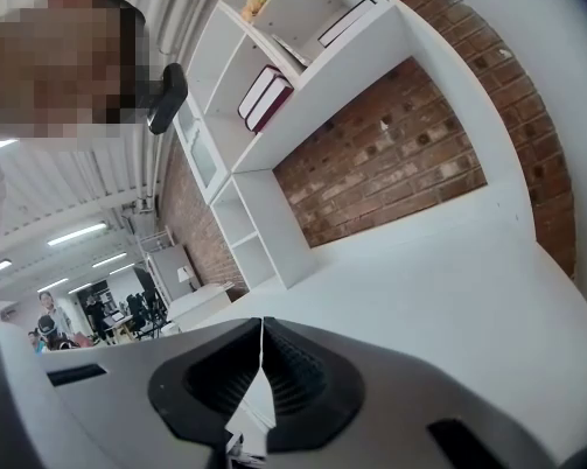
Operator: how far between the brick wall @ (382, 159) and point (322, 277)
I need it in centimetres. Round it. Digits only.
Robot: 48
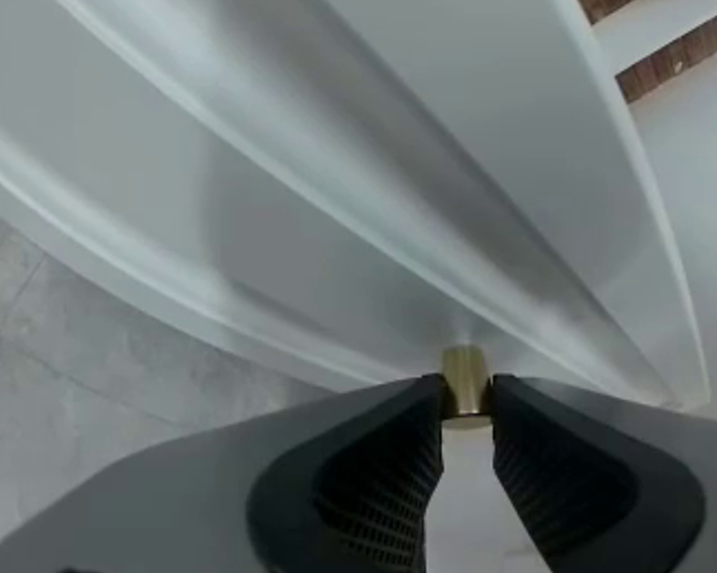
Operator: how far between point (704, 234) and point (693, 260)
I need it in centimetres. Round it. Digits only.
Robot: 7
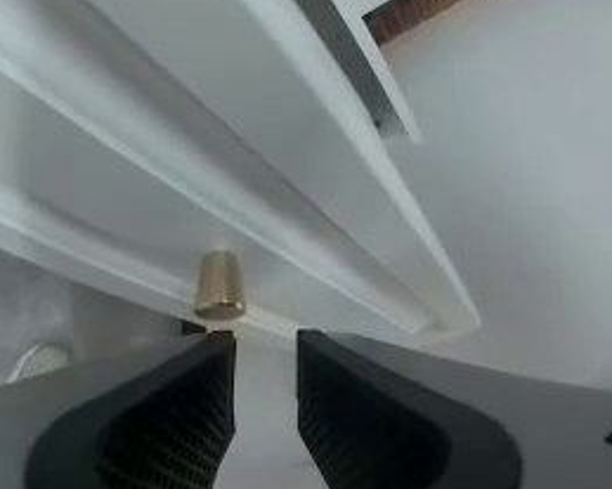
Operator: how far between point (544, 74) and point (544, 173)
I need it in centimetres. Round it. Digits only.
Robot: 27
